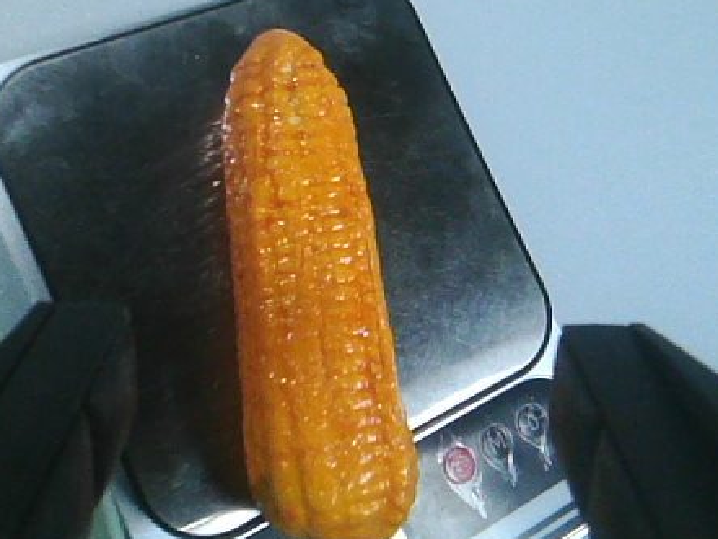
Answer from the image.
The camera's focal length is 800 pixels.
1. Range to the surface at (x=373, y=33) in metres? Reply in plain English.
The range from the camera to the surface at (x=373, y=33) is 0.250 m.
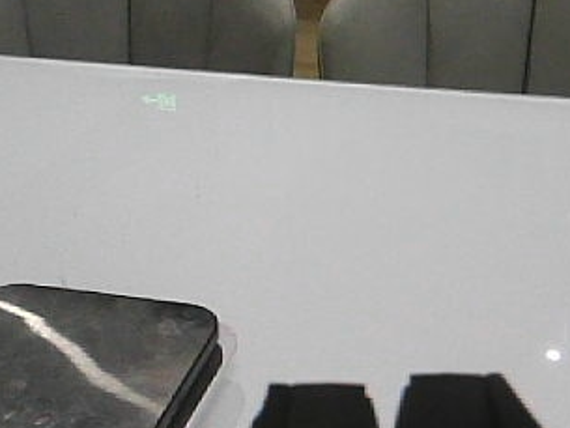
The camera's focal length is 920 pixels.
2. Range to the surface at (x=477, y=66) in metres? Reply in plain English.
The range from the camera to the surface at (x=477, y=66) is 1.126 m.
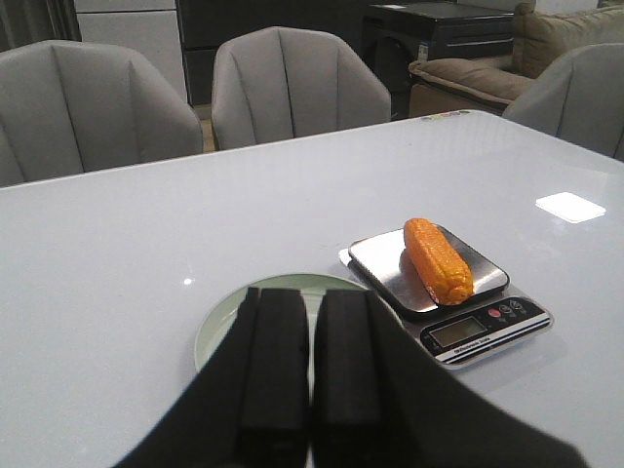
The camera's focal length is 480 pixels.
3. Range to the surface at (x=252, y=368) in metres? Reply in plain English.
The range from the camera to the surface at (x=252, y=368) is 0.084 m.
